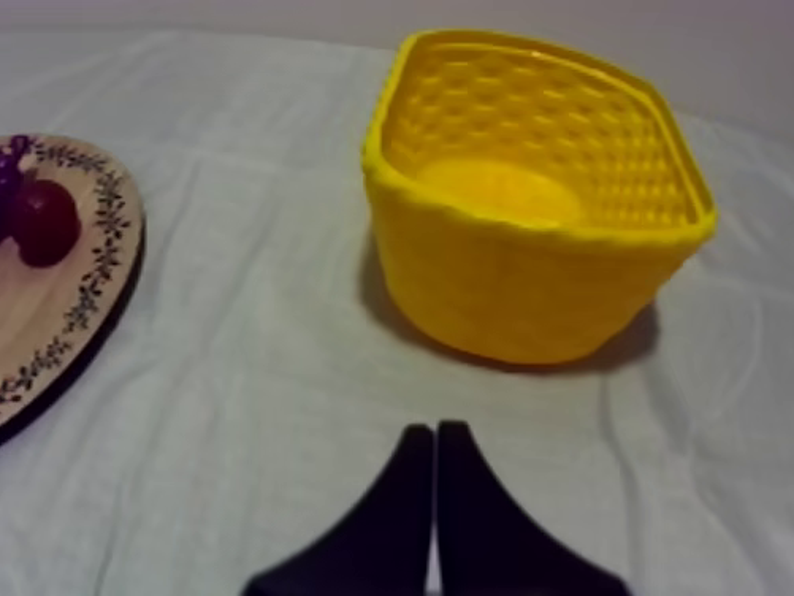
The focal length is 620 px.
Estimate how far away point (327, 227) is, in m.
0.40
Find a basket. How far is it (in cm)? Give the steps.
Location: (572, 255)
Endpoints: (365, 143), (681, 262)
Apparent size = sqrt((681 - 365)^2 + (262 - 143)^2) = 338 px
Real size: about 16.1 cm
Distance from the camera = focal length * real size / apparent size = 620 * 16.1 / 338 = 29.5 cm
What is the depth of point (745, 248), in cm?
47.3
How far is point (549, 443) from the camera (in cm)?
31.2
